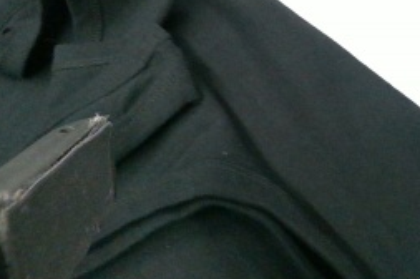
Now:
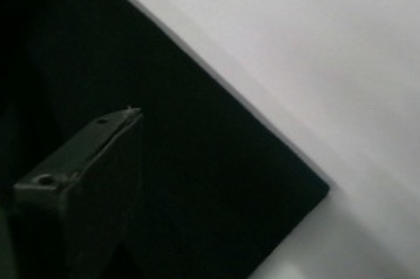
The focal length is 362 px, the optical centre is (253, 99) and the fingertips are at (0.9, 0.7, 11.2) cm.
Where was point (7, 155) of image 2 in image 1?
[225, 135]
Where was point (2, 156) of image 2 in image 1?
[221, 136]
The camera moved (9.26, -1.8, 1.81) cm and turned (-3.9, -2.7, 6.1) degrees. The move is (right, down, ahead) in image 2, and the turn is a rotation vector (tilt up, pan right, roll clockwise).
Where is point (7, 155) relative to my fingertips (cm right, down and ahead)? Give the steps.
Same point in image 1: (225, 135)
Lens distortion: small
Corrected for the turn = (225, 135) rotated by (3.9, 2.7, -6.1) degrees = (245, 112)
Parallax in x = 245 - 7 = 238 px
Pixels from centre = 245 - 253 = -8 px
Depth = (focal length · move right - pixels from centre · move ahead) / parallax = (362 · 9.26 - (-8) · 1.81) / 238 = (3352.12 - (-14.48)) / 238 = 3366.6 / 238 = 14.1 cm
Right of the camera = (x - centre x) · depth / focal length = (7 - 253) · 14.1 / 362 = -9.6 cm
Down from the camera = (y - centre y) · depth / focal length = (155 - 99) · 14.1 / 362 = 2.2 cm
From the fingertips = (right, down, depth) - fingertips = (-9.6, 2.2, 14.1) - (0.9, 0.7, 11.2) = (-10.5, 1.5, 2.9) cm
Between the fingers? no
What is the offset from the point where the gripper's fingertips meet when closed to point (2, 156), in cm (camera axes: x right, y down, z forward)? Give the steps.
Same point in image 1: (221, 136)
Lens distortion: small
Corrected for the turn = (221, 136) rotated by (3.9, 2.7, -6.1) degrees = (241, 113)
Parallax in x = 241 - 2 = 239 px
Pixels from centre = 241 - 253 = -12 px
Depth = (focal length · move right - pixels from centre · move ahead) / parallax = (362 · 9.26 - (-12) · 1.81) / 239 = (3352.12 - (-21.72)) / 239 = 3373.84 / 239 = 14.1 cm
Right of the camera = (x - centre x) · depth / focal length = (2 - 253) · 14.1 / 362 = -9.8 cm
Down from the camera = (y - centre y) · depth / focal length = (156 - 99) · 14.1 / 362 = 2.2 cm
From the fingertips = (right, down, depth) - fingertips = (-9.8, 2.2, 14.1) - (0.9, 0.7, 11.2) = (-10.7, 1.5, 2.9) cm
Between the fingers? no
